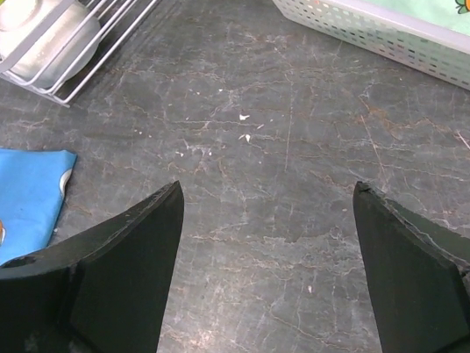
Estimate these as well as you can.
### How far across, left or right, is the white bowl seen at 26,6 from the jaws?
Left 262 millimetres.

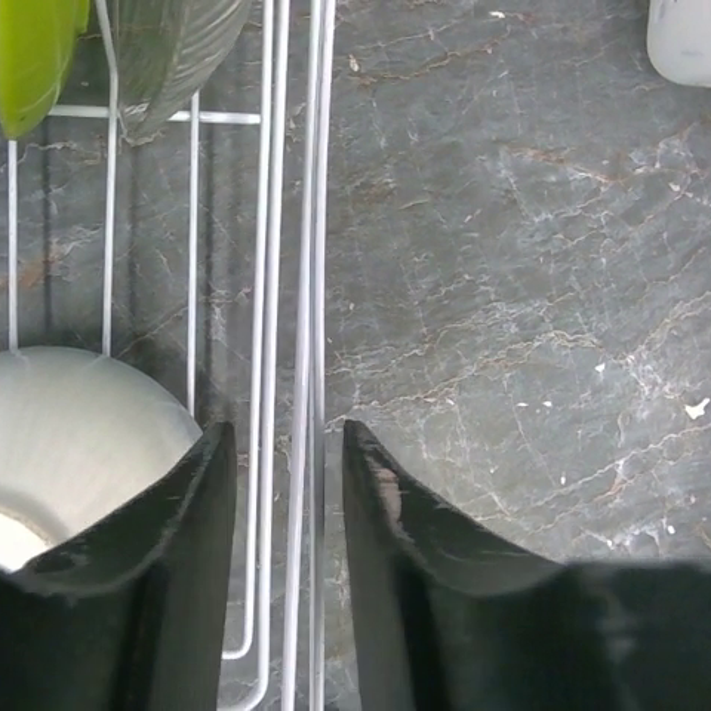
### How far across, left or right, is the lime-green plate seen at 34,82 from the jaws?
Left 62 millimetres.

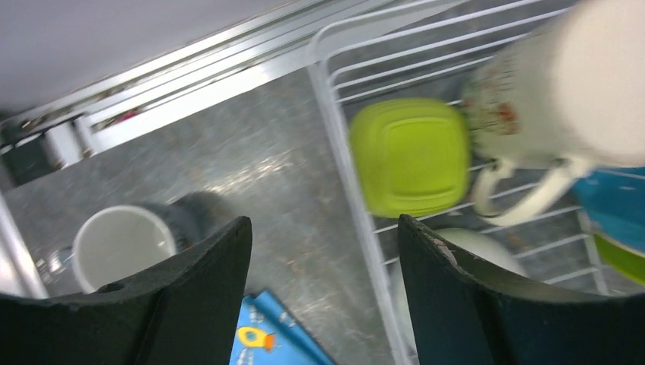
### How far across, left or right, is the handle seen at 570,169 from the jaws?
Right 144 millimetres.

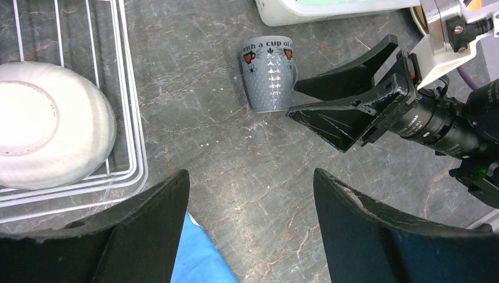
### How far across, left or right, is the grey printed mug seen at 267,60 from the jaws?
Right 20 millimetres.

